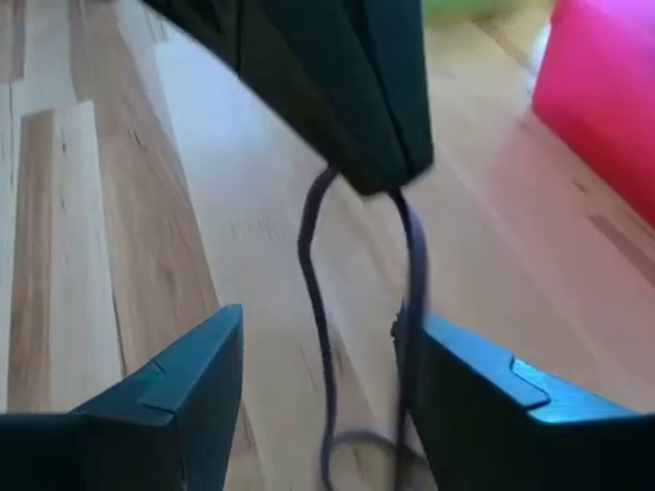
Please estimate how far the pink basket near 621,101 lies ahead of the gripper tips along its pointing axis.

Roughly 113 millimetres

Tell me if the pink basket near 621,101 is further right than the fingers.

Yes

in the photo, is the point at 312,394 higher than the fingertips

No

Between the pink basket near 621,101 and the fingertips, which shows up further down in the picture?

The fingertips

